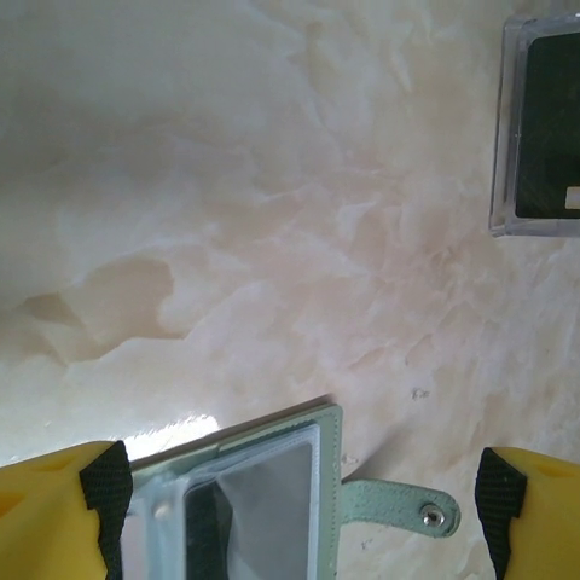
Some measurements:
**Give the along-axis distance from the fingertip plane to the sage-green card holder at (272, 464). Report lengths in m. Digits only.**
0.057

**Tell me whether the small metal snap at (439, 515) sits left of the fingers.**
no

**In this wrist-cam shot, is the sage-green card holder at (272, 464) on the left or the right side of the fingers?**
left

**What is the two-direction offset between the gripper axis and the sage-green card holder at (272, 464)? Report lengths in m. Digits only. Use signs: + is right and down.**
-0.011, 0.057

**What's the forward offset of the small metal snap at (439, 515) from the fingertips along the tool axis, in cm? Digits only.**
7.2

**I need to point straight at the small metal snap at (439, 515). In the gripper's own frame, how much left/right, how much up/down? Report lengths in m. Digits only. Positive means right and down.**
0.059, 0.103

